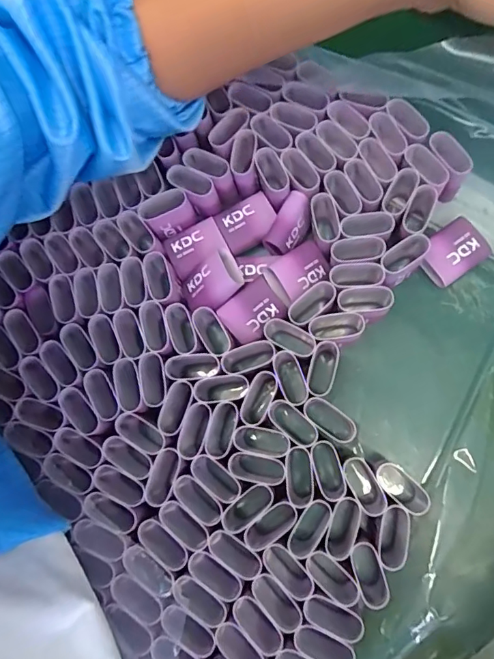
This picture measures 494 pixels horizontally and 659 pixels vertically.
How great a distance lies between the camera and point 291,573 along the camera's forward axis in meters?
0.304

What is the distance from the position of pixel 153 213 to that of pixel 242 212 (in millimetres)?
63

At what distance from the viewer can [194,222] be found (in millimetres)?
353

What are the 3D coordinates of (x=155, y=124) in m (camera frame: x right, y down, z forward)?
(-0.054, -0.127, 0.299)

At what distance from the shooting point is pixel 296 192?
325 millimetres

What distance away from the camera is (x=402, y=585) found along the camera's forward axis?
0.895 ft

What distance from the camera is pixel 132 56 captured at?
0.273m

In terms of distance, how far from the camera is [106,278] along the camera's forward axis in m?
0.329

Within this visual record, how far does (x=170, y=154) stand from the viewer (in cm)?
33.8

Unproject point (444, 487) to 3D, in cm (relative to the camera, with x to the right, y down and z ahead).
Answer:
(12.2, 9.6, 28.1)

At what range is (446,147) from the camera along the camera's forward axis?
30.7cm

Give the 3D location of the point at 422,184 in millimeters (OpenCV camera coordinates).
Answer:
(118, -97, 306)

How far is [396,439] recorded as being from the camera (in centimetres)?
32.1

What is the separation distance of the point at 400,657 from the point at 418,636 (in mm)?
15
